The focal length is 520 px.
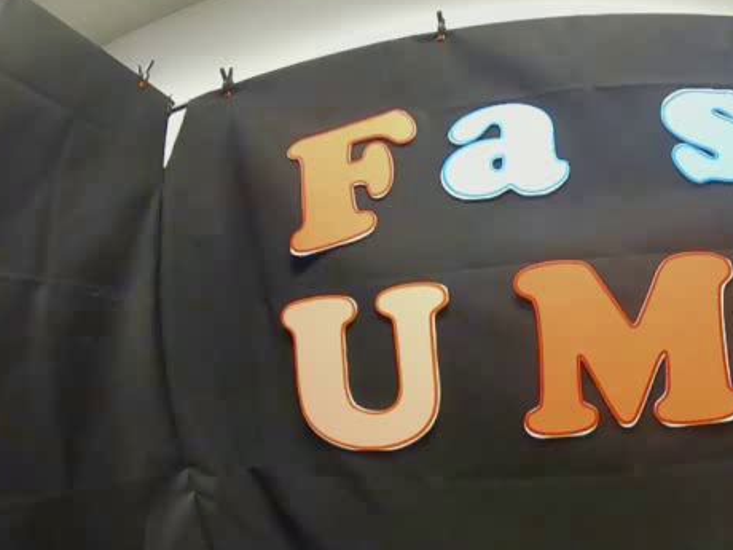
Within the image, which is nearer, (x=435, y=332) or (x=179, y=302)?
(x=435, y=332)

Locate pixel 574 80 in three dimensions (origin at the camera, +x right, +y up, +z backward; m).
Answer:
(0.352, 0.423, -0.826)

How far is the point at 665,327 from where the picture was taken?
64.7cm

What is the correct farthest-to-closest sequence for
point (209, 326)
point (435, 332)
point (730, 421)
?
point (209, 326)
point (435, 332)
point (730, 421)

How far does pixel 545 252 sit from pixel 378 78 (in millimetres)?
568

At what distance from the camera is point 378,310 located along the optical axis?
85.8cm

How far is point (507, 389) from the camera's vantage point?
2.418 feet

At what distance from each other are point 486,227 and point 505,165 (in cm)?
13.2

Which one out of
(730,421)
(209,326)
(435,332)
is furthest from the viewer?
(209,326)

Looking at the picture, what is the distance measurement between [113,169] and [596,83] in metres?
0.999

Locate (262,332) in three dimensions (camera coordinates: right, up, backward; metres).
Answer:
(-0.203, -0.118, -0.963)

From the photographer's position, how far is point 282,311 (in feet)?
3.112

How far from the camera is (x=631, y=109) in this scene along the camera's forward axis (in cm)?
76.3

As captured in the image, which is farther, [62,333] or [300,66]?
[300,66]

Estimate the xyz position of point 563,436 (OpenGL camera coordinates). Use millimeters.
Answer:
(287, -269, -678)

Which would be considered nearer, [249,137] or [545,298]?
[545,298]

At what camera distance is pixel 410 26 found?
4.808ft

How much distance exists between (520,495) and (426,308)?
1.218 feet

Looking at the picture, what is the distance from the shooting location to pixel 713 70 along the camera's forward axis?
720 mm

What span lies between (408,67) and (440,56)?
0.070 metres

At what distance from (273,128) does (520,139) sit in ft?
1.807

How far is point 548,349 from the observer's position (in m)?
0.715

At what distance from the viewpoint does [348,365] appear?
0.862m
